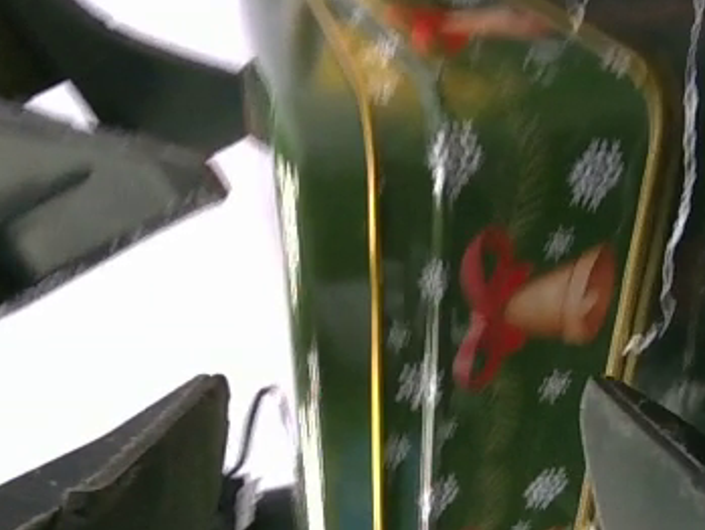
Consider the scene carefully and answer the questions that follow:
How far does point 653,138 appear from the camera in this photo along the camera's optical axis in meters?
0.139

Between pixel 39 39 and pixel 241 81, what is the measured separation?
78mm

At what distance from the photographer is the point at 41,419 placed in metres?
0.853

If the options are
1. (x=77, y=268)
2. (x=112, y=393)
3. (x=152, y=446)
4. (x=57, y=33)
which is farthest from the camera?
(x=112, y=393)

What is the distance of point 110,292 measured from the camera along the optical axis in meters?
0.807

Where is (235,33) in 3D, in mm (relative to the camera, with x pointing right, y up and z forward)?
(-104, 207, 724)

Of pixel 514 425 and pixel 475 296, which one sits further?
pixel 514 425

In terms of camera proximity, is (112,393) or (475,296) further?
(112,393)

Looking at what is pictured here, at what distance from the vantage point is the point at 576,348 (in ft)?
0.522

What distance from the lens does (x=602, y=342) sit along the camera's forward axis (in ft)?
0.524

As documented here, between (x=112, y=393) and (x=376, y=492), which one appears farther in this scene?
(x=112, y=393)

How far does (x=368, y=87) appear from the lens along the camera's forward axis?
0.456 ft

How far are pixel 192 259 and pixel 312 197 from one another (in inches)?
27.33

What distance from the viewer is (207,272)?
81.6 cm

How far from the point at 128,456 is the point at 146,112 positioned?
0.235m

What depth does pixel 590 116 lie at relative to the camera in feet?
0.449

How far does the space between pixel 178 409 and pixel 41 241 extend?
0.426ft

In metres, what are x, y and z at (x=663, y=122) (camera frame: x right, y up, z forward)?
(0.056, 0.026, 0.139)

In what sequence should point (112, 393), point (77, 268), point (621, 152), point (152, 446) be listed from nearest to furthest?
point (152, 446) < point (621, 152) < point (77, 268) < point (112, 393)

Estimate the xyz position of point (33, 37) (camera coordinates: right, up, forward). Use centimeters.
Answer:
(-12.0, 8.6, 31.1)

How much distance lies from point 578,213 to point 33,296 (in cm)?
16.3

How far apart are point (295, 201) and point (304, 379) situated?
0.037 meters

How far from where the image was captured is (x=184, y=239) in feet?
2.617
